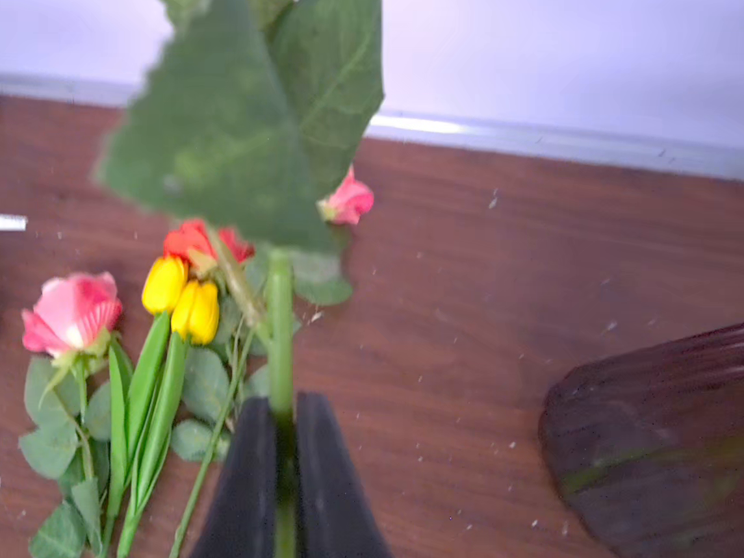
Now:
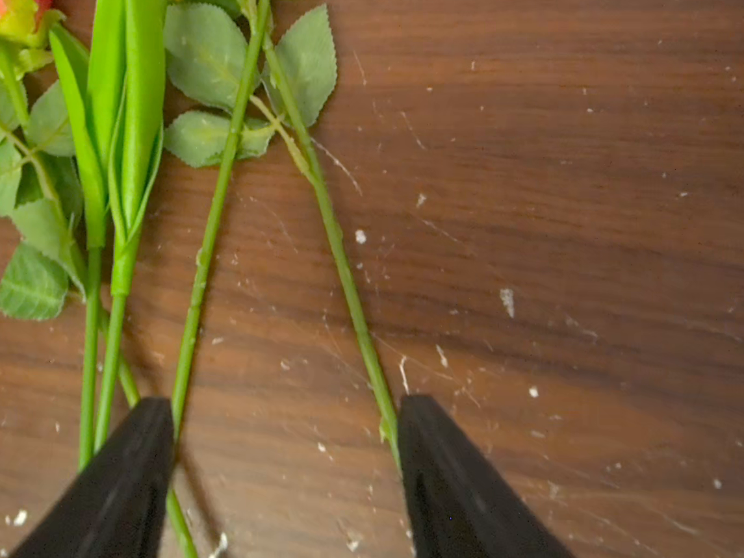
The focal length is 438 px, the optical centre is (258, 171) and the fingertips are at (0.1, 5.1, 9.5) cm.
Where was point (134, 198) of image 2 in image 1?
[146, 483]
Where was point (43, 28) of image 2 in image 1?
[107, 344]
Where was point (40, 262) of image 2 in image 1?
[71, 521]
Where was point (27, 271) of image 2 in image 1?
[60, 526]
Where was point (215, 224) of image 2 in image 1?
[191, 508]
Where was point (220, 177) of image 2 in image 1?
[199, 473]
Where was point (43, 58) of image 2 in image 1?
[102, 364]
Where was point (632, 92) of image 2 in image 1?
[443, 450]
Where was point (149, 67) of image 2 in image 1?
[172, 395]
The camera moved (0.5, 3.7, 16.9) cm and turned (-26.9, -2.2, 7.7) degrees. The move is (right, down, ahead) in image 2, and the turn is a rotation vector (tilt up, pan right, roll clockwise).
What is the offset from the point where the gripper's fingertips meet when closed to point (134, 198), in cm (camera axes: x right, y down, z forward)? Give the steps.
Same point in image 1: (146, 483)
Lens distortion: small, but non-square pixels can throw off triangulation
Estimated depth ≈ 17.8 cm
Right of the camera = (x − centre x) × depth / focal length = (134 − 258) × 17.8 / 438 = -5.0 cm
Down from the camera = (y − centre y) × depth / focal length = (198 − 171) × 17.8 / 438 = 1.1 cm
Offset = (right, down, depth) − fingertips = (-5.0, 1.1, 17.8) − (0.1, 5.1, 9.5) = (-5.1, -4.0, 8.3) cm
Would closing now pinch that exact spot? no
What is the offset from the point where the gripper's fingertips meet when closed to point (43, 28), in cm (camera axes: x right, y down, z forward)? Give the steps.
Same point in image 1: (107, 344)
Lens distortion: small, but non-square pixels can throw off triangulation
Estimated depth ≈ 21.7 cm
Right of the camera ≈ -10.7 cm
Down from the camera ≈ -6.7 cm
Offset = (right, down, depth) − fingertips = (-10.7, -6.7, 21.7) − (0.1, 5.1, 9.5) = (-10.8, -11.8, 12.2) cm
Would closing now pinch that exact spot? no
